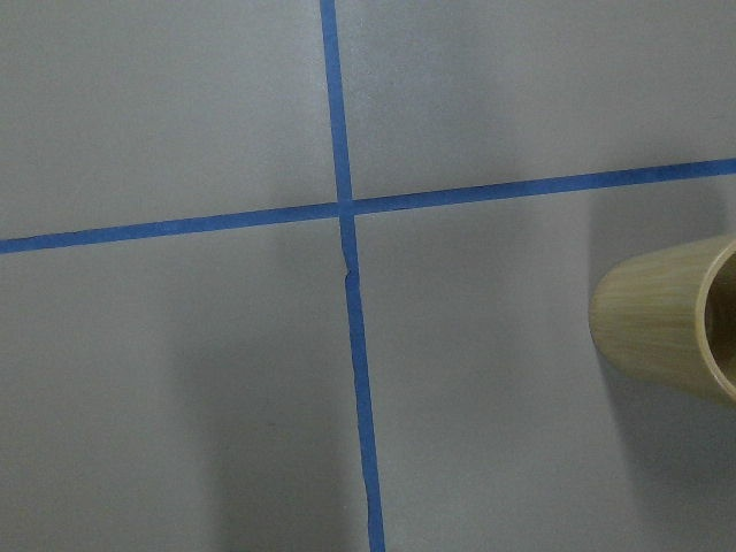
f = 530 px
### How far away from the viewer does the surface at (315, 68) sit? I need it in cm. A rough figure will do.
36

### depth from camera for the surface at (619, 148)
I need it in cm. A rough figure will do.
35

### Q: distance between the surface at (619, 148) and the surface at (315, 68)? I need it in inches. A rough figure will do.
8

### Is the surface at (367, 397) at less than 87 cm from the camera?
Yes

